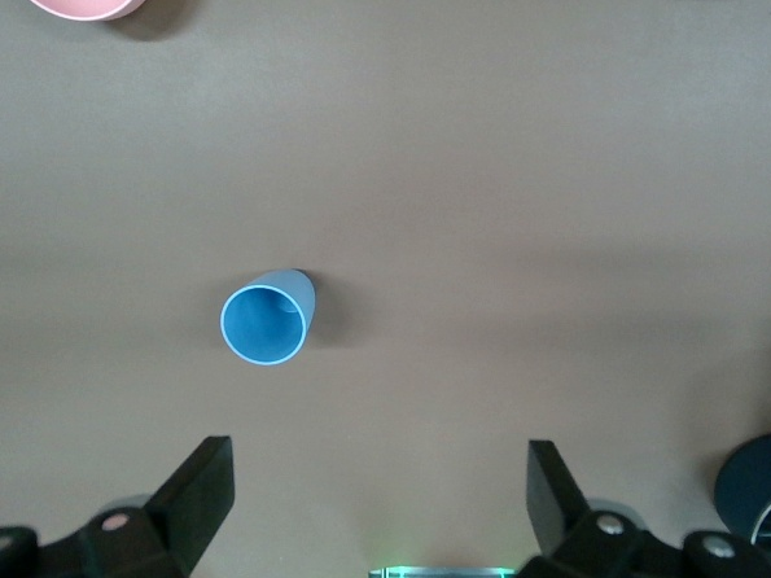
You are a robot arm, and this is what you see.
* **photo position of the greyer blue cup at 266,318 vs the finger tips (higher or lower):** Higher.
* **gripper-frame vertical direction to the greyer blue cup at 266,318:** Down.
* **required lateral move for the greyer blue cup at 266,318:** Left.
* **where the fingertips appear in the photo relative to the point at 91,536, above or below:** Above.
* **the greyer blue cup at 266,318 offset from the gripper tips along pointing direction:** 37.3 cm.
